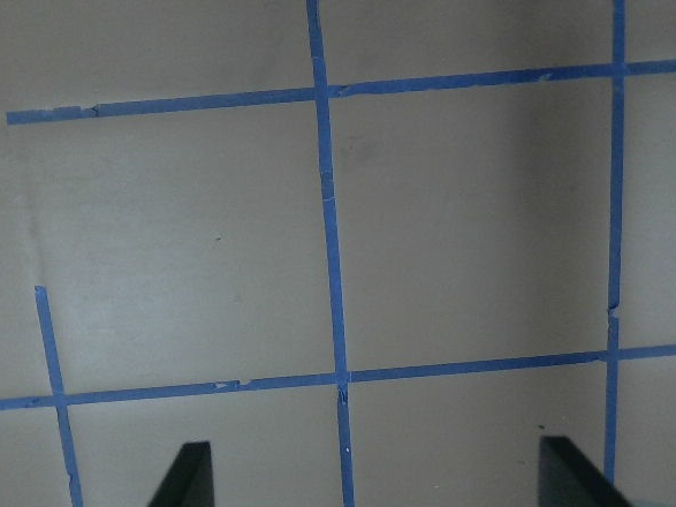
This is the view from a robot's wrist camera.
### For this image, determine the depth of the surface at (x=222, y=305).
45.7 centimetres

### I want to know how far the surface at (x=111, y=311) is from the camera.
45.4 centimetres

### Find the depth of the surface at (x=455, y=188).
44.6 centimetres

